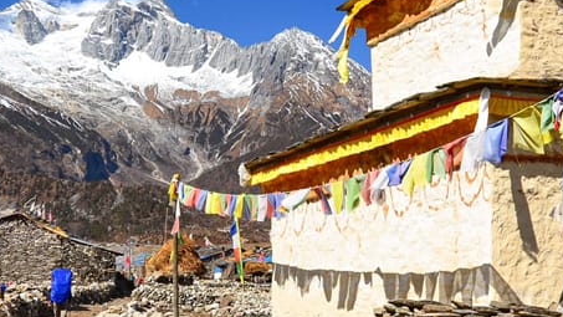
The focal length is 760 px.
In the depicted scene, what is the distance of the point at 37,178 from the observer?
76.2 m

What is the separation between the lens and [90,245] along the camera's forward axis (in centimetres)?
4057

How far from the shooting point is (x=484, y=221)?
9.35 meters

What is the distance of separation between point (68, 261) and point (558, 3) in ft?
108

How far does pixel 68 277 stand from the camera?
29.0 meters

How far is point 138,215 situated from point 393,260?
211 ft

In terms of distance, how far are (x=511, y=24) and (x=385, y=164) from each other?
2.74 meters

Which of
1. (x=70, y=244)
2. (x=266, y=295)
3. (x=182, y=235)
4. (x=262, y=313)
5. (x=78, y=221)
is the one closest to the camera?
(x=262, y=313)

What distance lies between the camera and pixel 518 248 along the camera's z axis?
934 cm

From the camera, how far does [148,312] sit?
2379 cm

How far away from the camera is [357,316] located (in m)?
12.7

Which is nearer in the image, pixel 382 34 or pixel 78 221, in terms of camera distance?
pixel 382 34

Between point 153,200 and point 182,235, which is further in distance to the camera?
point 153,200

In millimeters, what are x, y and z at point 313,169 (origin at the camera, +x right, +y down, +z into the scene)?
(572, 191, 13796)

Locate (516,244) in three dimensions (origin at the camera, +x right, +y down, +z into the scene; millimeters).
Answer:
(2811, 1020, 9324)

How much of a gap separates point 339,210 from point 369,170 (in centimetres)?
83

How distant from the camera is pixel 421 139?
10584mm

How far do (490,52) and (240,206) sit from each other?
235 inches

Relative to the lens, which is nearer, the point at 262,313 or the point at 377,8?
the point at 377,8

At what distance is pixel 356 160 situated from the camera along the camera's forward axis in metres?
12.4

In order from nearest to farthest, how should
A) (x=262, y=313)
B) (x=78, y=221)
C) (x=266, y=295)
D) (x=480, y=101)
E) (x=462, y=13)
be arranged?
(x=480, y=101) → (x=462, y=13) → (x=262, y=313) → (x=266, y=295) → (x=78, y=221)

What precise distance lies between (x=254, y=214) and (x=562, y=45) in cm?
638

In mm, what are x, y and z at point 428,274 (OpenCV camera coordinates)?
(1991, 1566, 10578)
